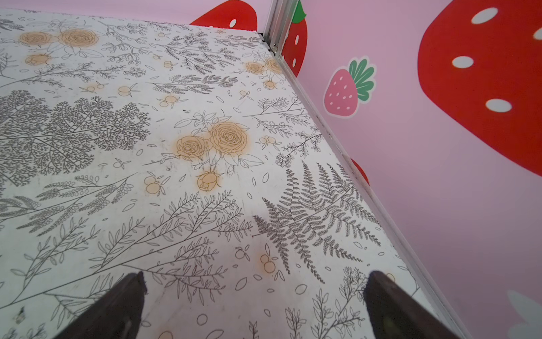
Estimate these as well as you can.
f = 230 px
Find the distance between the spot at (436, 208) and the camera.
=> 233 millimetres.
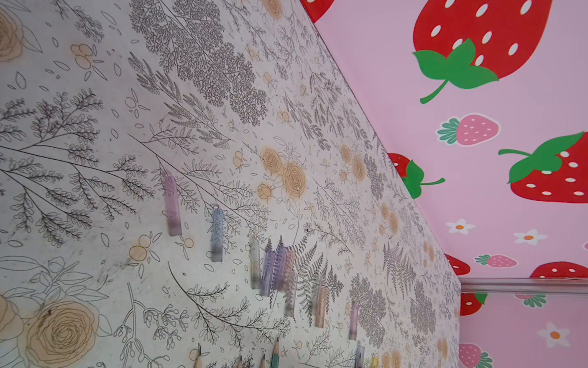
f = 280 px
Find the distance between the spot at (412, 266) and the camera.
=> 584 millimetres.
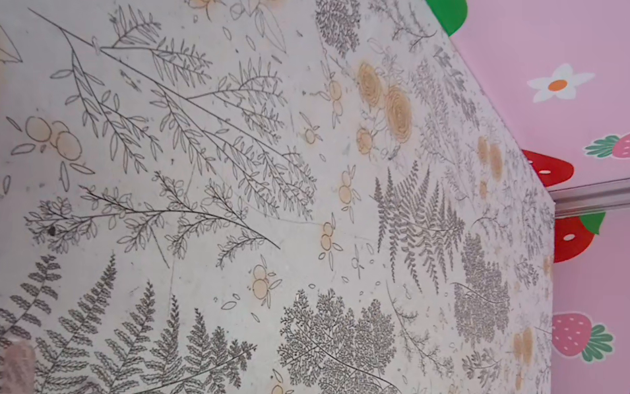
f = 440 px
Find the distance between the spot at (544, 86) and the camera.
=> 542 millimetres.
